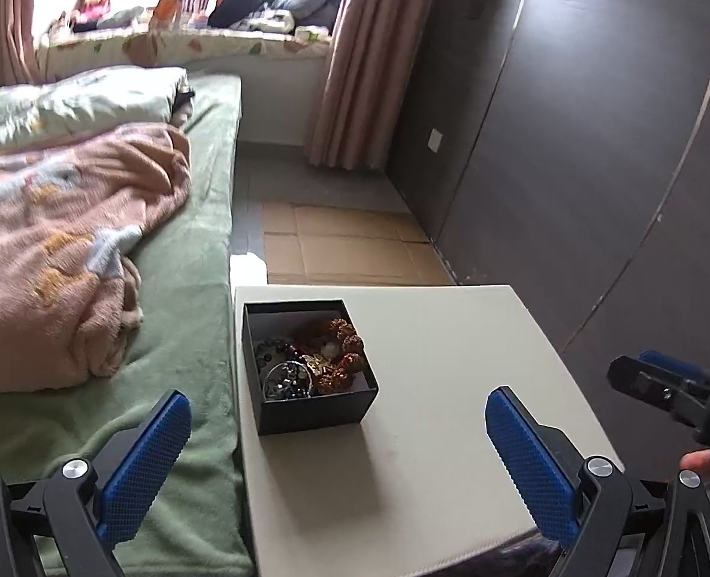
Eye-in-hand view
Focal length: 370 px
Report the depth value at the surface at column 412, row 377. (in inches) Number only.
16.4
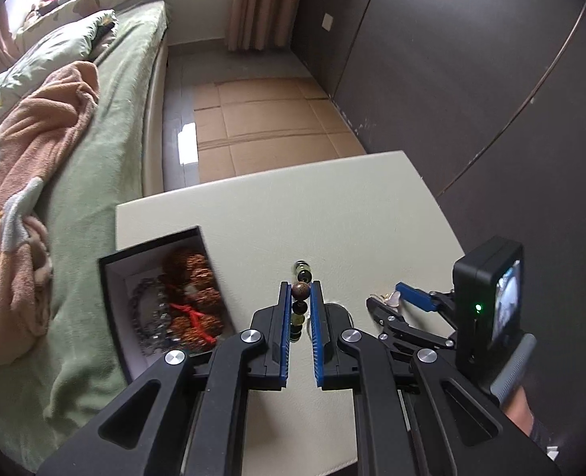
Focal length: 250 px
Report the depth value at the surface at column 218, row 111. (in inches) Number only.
38.6
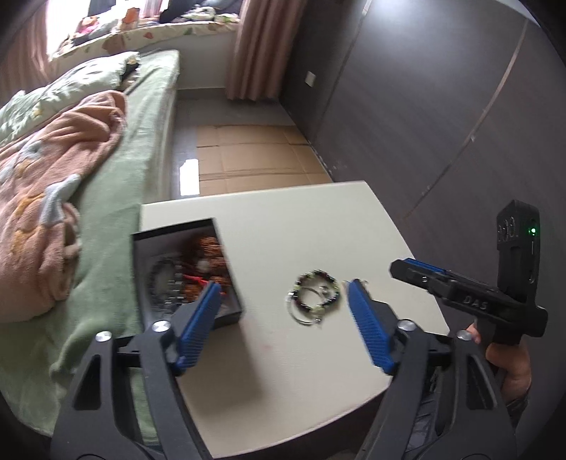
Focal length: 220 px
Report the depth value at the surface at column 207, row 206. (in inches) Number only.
12.9
